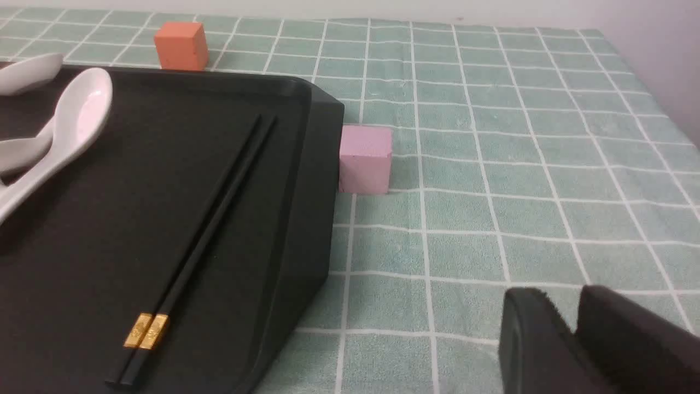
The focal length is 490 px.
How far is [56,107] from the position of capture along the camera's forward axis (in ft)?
1.258

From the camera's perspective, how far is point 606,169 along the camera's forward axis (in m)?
0.381

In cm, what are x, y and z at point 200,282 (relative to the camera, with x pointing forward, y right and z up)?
(28.9, -8.7, -4.8)

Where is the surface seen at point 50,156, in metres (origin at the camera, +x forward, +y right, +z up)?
(0.359, -0.217, 0.032)

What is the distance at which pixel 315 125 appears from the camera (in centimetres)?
38.3

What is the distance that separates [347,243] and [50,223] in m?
0.193

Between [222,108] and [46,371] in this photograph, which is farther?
[222,108]

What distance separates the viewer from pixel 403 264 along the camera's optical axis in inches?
12.04

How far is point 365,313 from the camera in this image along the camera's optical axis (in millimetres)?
278

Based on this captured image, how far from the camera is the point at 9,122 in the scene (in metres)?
0.405

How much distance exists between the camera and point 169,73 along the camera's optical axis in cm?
44.9

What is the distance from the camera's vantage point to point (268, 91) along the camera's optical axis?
44.7 cm

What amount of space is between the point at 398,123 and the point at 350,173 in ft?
0.326

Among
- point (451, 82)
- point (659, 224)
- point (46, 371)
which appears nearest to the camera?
point (46, 371)

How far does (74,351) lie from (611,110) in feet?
1.480

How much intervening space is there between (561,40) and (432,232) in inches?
13.82

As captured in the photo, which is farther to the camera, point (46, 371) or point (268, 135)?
point (268, 135)

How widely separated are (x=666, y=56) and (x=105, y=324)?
644 mm

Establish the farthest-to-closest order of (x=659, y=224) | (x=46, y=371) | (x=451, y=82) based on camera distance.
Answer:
1. (x=451, y=82)
2. (x=659, y=224)
3. (x=46, y=371)

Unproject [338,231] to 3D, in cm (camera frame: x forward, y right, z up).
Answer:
(32.5, -0.8, -2.0)

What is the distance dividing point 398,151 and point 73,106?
0.844 ft

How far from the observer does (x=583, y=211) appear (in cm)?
34.6

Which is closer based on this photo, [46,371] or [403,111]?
[46,371]
